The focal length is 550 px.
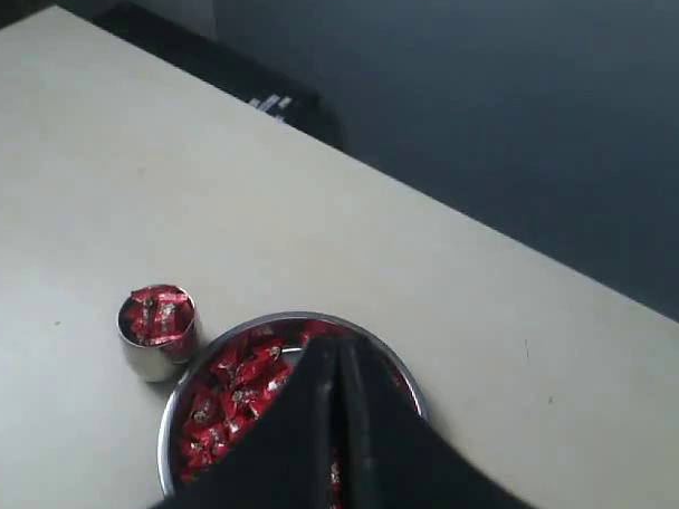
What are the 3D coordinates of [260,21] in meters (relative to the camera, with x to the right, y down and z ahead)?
(-0.169, -0.499, 1.162)

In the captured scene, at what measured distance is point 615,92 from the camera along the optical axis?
2.606 feet

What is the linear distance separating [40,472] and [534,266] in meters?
0.560

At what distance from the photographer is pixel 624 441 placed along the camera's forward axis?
55.4 centimetres

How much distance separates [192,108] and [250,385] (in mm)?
456

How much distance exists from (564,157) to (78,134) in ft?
2.457

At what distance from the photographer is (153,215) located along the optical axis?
2.199ft

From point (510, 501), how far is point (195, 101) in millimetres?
830

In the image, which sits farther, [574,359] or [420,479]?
[574,359]

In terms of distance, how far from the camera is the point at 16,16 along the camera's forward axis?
153.3 centimetres

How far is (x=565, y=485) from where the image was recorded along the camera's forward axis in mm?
522

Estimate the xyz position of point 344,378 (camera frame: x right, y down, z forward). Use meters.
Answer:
(0.001, 0.021, 0.096)

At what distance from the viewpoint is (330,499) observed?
65mm

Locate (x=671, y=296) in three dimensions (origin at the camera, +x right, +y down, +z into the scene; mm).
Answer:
(577, 72, 968)

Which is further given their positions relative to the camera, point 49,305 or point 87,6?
point 87,6

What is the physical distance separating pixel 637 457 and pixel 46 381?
0.569m

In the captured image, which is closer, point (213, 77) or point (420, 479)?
point (420, 479)

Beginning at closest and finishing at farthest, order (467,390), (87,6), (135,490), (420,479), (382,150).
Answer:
1. (420,479)
2. (135,490)
3. (467,390)
4. (382,150)
5. (87,6)

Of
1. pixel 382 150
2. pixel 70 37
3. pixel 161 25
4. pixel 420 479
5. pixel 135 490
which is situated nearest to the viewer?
pixel 420 479

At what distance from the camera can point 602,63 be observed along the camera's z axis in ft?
2.558

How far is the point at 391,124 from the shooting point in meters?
1.113

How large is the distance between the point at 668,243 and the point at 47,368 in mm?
900

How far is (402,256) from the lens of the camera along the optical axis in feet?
2.202
